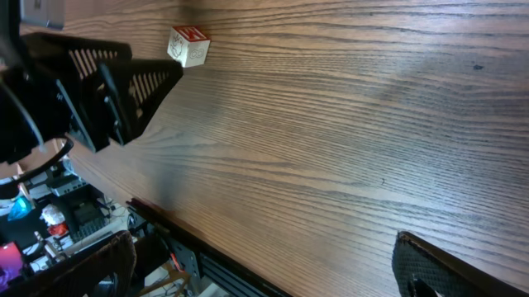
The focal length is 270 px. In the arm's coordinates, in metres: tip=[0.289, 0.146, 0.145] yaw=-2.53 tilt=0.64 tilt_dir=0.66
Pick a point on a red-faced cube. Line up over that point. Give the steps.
Red-faced cube: pixel (188, 46)
Spot straight below the gripper: (382, 122)
Gap right in the picture ≈ -0.187 m
Gap up in the picture ≈ 0.045 m
Picture right, in the arm's axes = (cos(yaw), sin(yaw)) = (cos(-2.53), sin(-2.53)) = (-0.819, -0.574)
Picture up, in the arm's axes = (-sin(yaw), cos(yaw)) = (0.574, -0.819)
Move = gap right * picture right + gap up * picture up = -0.187 * (-0.819, -0.574) + 0.045 * (0.574, -0.819) = (0.179, 0.070) m
New position = tip + move = (0.289, 0.146) + (0.179, 0.070) = (0.468, 0.216) m
Length of the move = sqrt(0.179^2 + 0.070^2) = 0.192 m
Lined up to begin with (within 0.02 m)? 0.192 >= 0.02, so no
